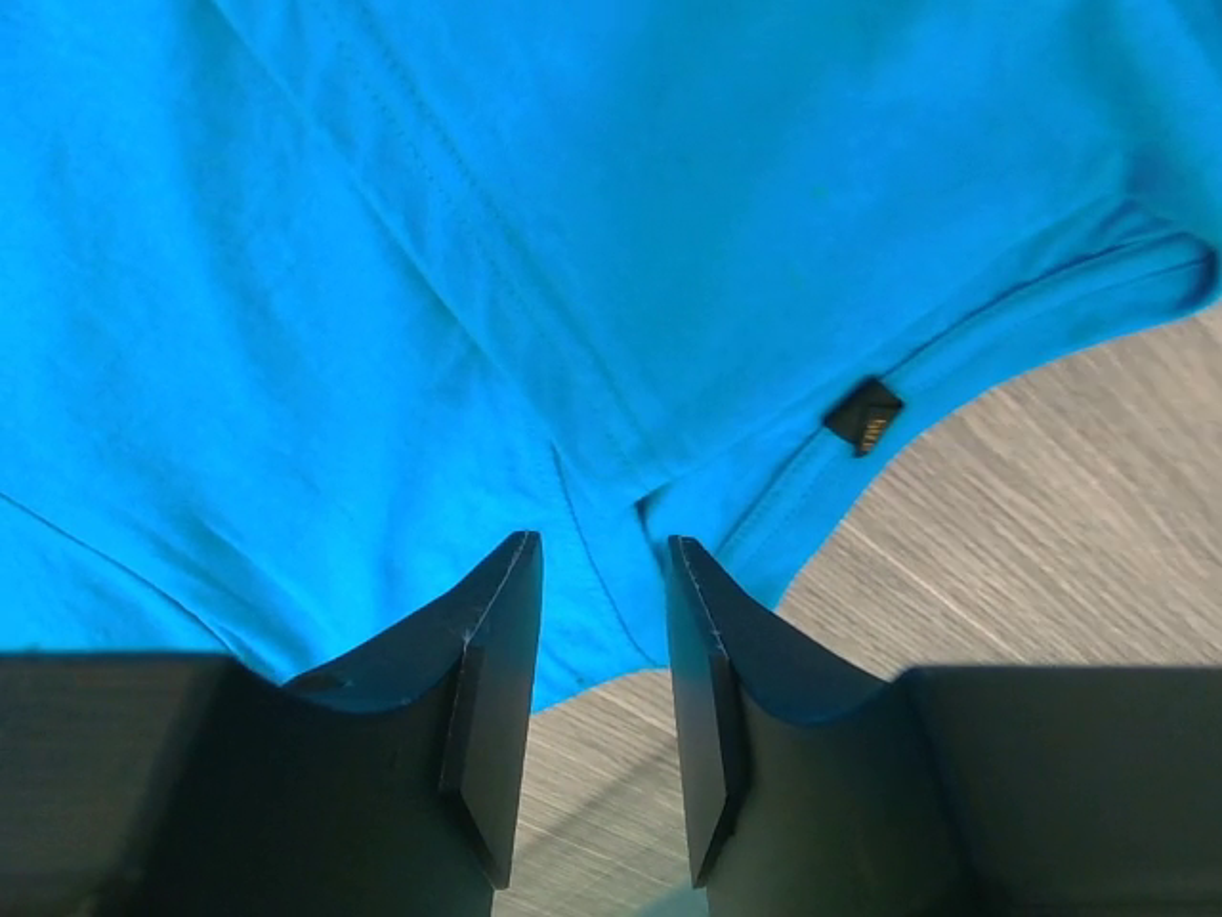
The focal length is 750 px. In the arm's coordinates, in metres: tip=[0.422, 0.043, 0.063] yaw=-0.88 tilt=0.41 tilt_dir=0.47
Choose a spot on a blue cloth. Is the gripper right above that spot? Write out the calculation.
Blue cloth: pixel (379, 285)
Spot straight below the gripper: (586, 453)
Gap right in the picture ≈ -0.046 m
Gap up in the picture ≈ 0.042 m
Picture right, in the arm's axes = (cos(yaw), sin(yaw)) = (cos(-0.88), sin(-0.88)) = (0.637, -0.771)
Picture up, in the arm's axes = (-sin(yaw), cos(yaw)) = (0.771, 0.637)
Move = gap right * picture right + gap up * picture up = -0.046 * (0.637, -0.771) + 0.042 * (0.771, 0.637) = (0.003, 0.062) m
Goal = tip + move = (0.422, 0.043) + (0.003, 0.062) = (0.425, 0.105) m
Length of the move = sqrt(0.003^2 + 0.062^2) = 0.062 m
Lined up (within 0.02 m)? 0.062 >= 0.02, so no
